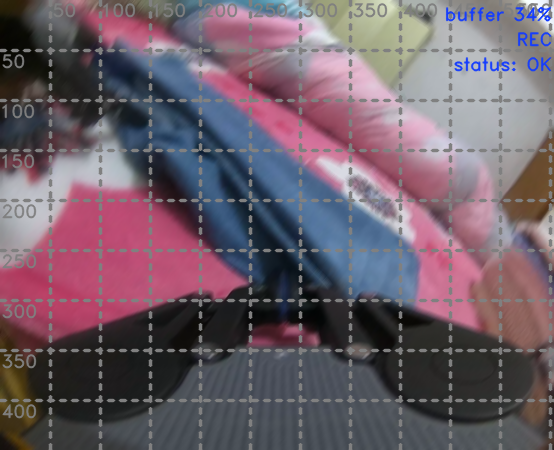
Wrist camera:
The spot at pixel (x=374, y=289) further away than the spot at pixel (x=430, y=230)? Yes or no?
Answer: No.
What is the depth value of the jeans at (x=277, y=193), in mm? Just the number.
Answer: 178
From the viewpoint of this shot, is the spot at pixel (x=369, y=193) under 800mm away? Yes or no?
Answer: Yes.
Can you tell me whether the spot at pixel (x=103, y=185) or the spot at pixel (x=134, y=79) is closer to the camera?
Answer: spot at pixel (x=103, y=185)
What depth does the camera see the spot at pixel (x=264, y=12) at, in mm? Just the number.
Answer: 628
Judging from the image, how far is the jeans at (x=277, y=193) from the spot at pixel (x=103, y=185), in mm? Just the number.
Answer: 118
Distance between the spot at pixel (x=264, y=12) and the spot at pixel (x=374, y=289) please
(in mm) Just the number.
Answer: 829
